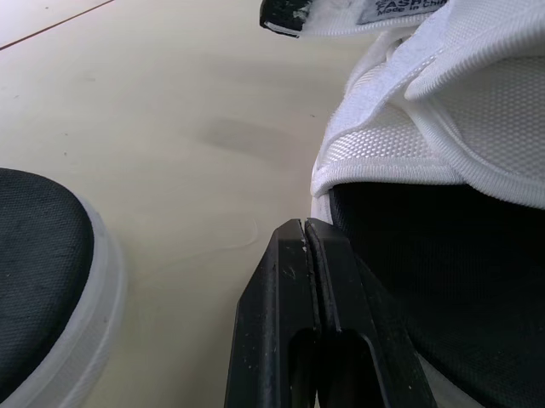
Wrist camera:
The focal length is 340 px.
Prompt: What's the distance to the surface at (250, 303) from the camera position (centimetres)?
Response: 6 cm

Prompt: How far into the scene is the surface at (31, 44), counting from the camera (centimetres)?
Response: 20 cm

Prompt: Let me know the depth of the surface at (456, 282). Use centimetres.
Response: 9 cm

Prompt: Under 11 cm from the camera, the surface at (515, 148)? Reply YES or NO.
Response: YES

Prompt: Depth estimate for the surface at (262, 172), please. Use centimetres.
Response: 13 cm

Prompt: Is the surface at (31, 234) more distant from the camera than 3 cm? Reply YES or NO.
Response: YES

